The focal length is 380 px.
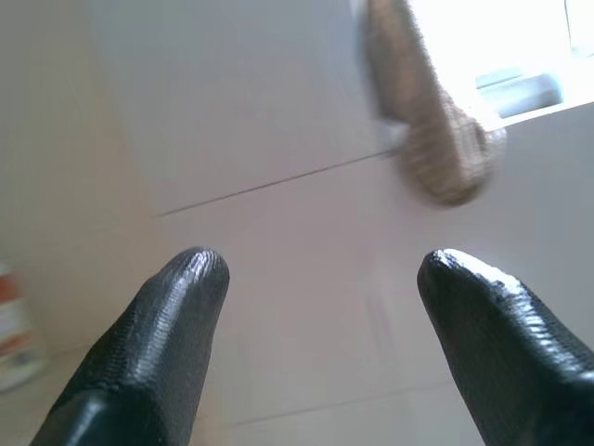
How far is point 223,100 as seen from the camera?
1.165 ft

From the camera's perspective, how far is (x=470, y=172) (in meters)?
0.31

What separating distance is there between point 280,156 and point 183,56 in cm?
12.9

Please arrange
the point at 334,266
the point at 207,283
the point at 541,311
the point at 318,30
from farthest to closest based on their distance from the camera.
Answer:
1. the point at 334,266
2. the point at 318,30
3. the point at 207,283
4. the point at 541,311

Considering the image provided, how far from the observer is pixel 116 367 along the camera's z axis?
0.187ft

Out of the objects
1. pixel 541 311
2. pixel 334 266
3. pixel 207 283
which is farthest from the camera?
pixel 334 266

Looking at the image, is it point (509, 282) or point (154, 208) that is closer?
point (509, 282)

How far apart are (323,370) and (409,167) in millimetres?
235

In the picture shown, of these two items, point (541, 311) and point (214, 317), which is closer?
point (541, 311)

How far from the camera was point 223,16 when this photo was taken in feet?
1.11

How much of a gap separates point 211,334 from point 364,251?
0.962 ft

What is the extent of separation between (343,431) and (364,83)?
0.37 metres

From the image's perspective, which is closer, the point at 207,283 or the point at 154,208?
the point at 207,283

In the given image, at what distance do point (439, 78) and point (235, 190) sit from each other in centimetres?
20.8

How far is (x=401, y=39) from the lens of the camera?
12.23 inches

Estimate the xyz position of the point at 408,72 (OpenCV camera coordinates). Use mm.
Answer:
(90, -122, 309)

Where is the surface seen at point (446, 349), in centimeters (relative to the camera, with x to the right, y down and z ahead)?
(3.5, 3.0, 8.9)

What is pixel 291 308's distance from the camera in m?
0.39

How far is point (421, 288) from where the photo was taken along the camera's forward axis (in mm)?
100

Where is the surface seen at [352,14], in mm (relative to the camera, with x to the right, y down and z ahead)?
(47, -181, 329)

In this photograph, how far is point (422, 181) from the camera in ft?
1.02

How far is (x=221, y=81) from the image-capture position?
351 millimetres

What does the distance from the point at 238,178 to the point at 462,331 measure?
0.31m
